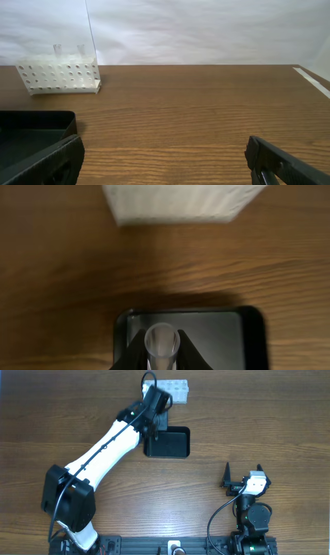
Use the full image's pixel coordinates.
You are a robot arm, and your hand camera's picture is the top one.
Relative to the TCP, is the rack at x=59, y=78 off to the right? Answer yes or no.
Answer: no
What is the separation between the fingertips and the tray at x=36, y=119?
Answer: 34.0 cm
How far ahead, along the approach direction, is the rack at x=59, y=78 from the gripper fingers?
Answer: 29.6 cm
